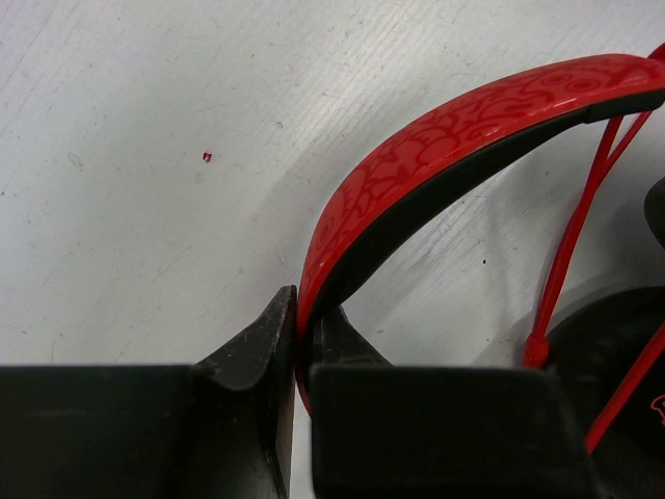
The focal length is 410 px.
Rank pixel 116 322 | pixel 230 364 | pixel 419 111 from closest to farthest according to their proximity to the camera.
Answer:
pixel 230 364 → pixel 419 111 → pixel 116 322

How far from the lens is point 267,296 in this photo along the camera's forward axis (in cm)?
18.3

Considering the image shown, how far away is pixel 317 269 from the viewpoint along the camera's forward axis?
4.15 inches

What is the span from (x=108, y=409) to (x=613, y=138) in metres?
0.191

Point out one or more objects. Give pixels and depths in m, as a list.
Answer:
- headband (457, 135): 0.089 m

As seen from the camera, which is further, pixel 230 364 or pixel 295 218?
pixel 295 218

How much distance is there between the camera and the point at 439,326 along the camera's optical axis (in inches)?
7.19

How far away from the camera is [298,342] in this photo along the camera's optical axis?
114mm

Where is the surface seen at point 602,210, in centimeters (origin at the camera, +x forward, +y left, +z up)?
(16.7, -11.5, 1.8)

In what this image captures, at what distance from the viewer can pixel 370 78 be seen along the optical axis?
6.28 inches

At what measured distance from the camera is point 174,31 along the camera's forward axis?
15.9 cm

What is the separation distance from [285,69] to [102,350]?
0.154 metres

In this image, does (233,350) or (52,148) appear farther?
(52,148)

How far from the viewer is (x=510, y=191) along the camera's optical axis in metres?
0.167

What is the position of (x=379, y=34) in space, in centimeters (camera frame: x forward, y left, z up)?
(15.6, -2.1, 8.4)

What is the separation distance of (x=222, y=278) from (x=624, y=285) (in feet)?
0.575

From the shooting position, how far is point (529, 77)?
0.304 ft

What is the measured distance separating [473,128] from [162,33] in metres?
0.134
